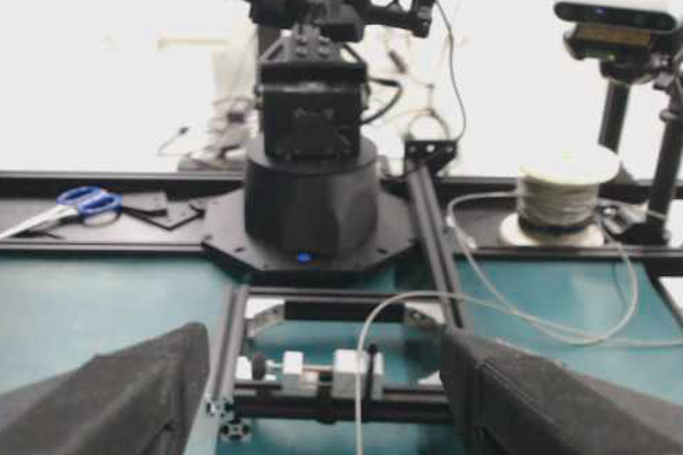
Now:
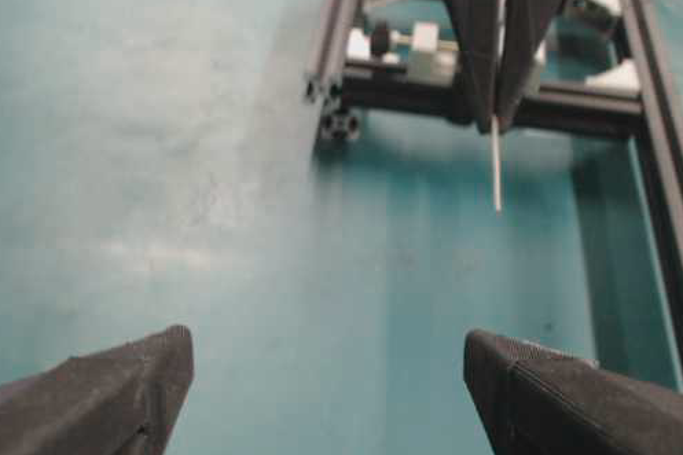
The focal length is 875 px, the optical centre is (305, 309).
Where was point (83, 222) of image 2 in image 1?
out of view
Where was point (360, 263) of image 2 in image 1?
out of view
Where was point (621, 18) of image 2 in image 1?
[445, 326]
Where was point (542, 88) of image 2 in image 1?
[385, 391]
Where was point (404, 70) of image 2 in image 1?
[280, 387]
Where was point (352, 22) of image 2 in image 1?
[239, 351]
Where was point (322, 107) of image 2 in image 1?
[219, 419]
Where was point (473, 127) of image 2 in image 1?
[338, 424]
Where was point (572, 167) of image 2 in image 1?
[419, 447]
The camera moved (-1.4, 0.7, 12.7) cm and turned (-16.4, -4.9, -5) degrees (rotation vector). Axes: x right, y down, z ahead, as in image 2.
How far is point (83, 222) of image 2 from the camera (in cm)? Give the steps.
Match in image 1: out of view, so can't triangulate
Estimated depth: about 41.3 cm
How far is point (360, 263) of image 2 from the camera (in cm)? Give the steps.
Match in image 1: out of view, so can't triangulate
Estimated depth: about 40.2 cm
